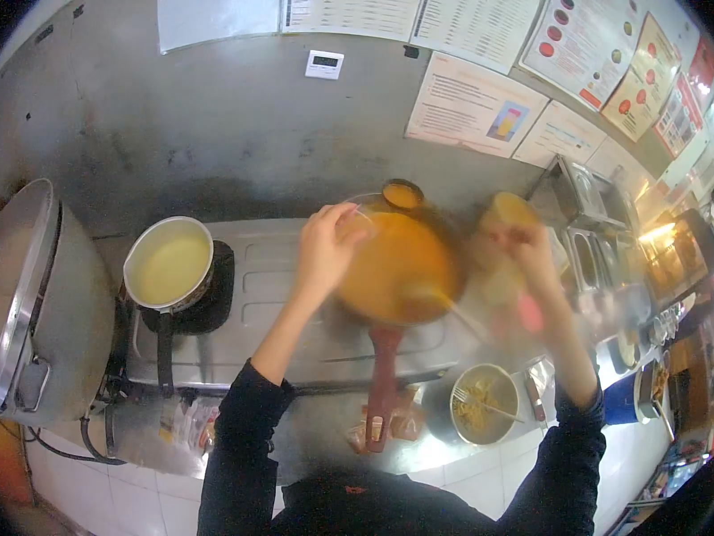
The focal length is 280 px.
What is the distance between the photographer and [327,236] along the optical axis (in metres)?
0.306

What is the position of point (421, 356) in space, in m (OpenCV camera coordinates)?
(0.132, 0.181, 0.532)

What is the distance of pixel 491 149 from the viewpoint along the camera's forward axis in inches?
22.37

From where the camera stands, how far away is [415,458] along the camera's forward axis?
0.510 metres

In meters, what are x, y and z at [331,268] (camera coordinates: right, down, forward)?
(-0.028, 0.001, 0.304)

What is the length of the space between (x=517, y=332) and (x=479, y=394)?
0.715 ft

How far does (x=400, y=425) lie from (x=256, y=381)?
0.371 m

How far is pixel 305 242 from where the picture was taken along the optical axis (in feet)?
1.008

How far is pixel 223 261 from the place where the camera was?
531 millimetres

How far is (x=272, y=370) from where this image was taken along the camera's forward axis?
296mm

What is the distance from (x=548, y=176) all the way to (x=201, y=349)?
99.8 cm

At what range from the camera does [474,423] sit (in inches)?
20.94

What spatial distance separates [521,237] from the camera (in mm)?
311

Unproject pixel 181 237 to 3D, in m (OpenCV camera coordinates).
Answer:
(-0.375, -0.068, 0.501)

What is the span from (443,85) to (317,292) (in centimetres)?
45.6

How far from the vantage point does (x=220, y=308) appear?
1.581 feet
